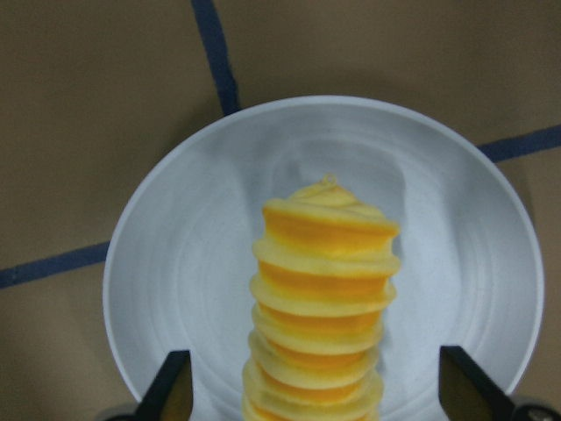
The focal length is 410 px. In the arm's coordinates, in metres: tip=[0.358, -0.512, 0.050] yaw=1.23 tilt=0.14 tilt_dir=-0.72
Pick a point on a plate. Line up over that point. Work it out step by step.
Plate: pixel (180, 267)
Where the gripper would land: (313, 356)
Error right in the picture ≈ -0.066 m
Error up in the picture ≈ 0.021 m
Picture right, in the arm's axes = (cos(yaw), sin(yaw)) = (cos(1.23), sin(1.23)) = (0.334, 0.942)
Picture up, in the arm's axes = (-sin(yaw), cos(yaw)) = (-0.942, 0.334)
Move = error right × picture right + error up × picture up = -0.066 × (0.334, 0.942) + 0.021 × (-0.942, 0.334) = (-0.042, -0.055) m
New position = tip + move = (0.358, -0.512) + (-0.042, -0.055) = (0.316, -0.567) m
Length of the move = √((-0.042)² + (-0.055)²) = 0.069 m
Lined up to begin with (within 0.02 m)? 0.069 ≥ 0.02, so no
